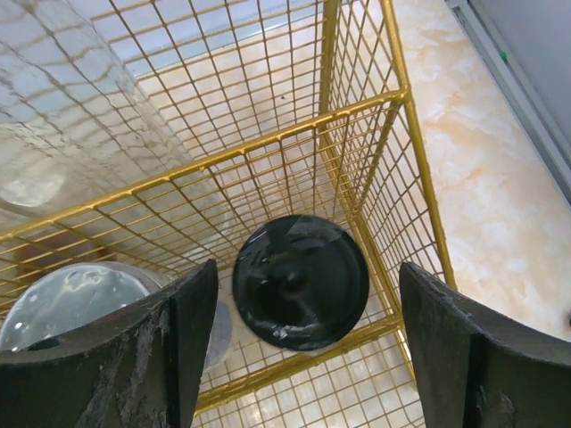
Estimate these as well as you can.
Question: How much distance separates the camera from point 378,244, in m? No need to be exact.
Answer: Approx. 0.30 m

Question: distance point 542,319 and point 330,317
Measure in m. No need to be exact.
Answer: Approx. 0.23 m

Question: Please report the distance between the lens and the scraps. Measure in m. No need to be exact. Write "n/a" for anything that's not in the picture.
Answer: n/a

